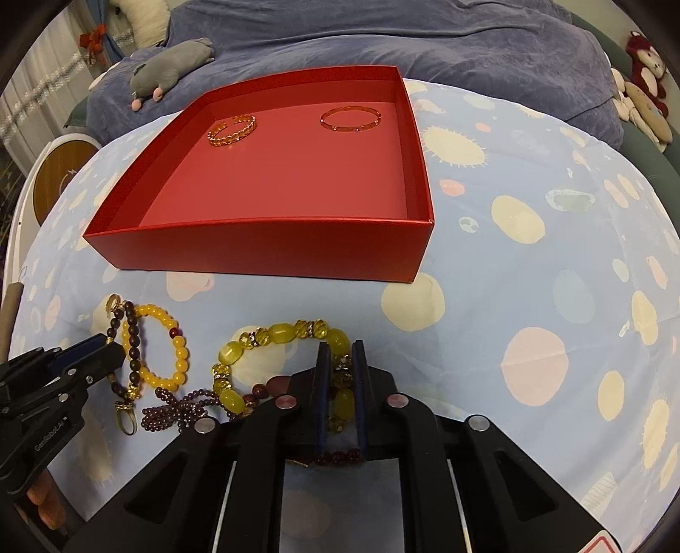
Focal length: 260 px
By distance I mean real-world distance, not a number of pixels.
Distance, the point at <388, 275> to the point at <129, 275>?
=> Roughly 20.1 cm.
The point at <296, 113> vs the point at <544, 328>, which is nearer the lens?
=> The point at <544, 328>.
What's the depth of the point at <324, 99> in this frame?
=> Roughly 24.9 cm.
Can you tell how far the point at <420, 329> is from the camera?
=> Roughly 12.8 cm.
